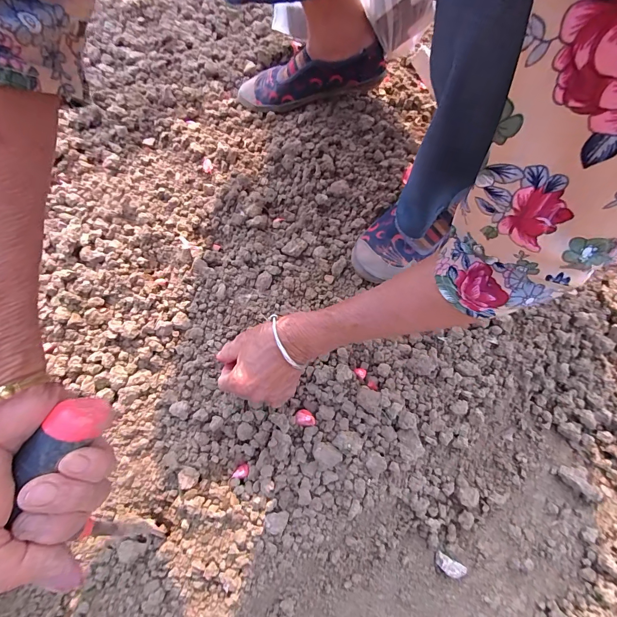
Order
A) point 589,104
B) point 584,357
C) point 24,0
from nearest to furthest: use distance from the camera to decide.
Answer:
point 589,104
point 24,0
point 584,357

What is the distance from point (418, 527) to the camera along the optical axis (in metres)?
0.423

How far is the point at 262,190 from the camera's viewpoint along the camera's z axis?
0.516m

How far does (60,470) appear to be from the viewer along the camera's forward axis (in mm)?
173

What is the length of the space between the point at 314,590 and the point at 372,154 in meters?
0.604

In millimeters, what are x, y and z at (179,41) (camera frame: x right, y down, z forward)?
(-227, -473, 594)

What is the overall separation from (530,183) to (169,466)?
0.434m

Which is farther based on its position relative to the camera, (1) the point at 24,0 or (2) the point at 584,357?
(2) the point at 584,357

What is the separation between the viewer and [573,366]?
1.546ft

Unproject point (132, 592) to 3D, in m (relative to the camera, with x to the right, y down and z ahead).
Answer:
(-0.190, 0.306, 0.362)

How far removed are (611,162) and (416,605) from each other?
0.495 m

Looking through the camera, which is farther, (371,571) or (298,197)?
(298,197)

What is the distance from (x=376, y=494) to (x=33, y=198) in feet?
1.368

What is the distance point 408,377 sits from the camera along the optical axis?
435mm

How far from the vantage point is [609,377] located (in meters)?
0.478

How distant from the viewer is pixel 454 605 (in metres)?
0.406

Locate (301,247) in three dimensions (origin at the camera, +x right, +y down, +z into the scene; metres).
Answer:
(-0.010, -0.087, 0.479)

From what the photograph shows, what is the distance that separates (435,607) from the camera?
0.405 meters

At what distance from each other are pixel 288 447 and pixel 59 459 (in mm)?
265

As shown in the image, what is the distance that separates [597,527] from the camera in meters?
0.435

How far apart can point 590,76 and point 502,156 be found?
3.9 cm

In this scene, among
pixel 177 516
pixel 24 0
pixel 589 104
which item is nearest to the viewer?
pixel 589 104

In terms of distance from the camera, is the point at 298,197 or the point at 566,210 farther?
the point at 298,197
